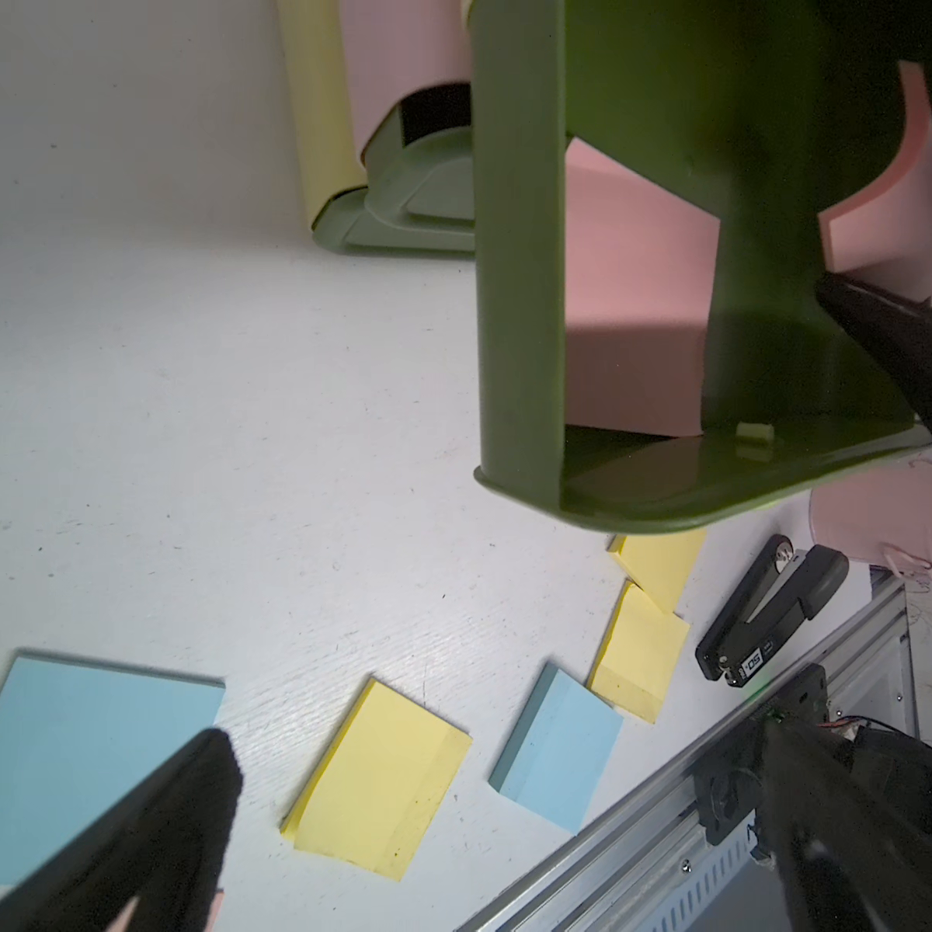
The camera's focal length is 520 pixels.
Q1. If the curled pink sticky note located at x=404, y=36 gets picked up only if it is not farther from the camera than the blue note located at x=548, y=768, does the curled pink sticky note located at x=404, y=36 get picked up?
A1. yes

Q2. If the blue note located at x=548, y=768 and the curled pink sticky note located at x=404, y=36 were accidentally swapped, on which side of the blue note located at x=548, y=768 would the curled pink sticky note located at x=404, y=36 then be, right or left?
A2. right

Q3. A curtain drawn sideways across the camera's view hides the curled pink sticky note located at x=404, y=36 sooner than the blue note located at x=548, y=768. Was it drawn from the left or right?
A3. left

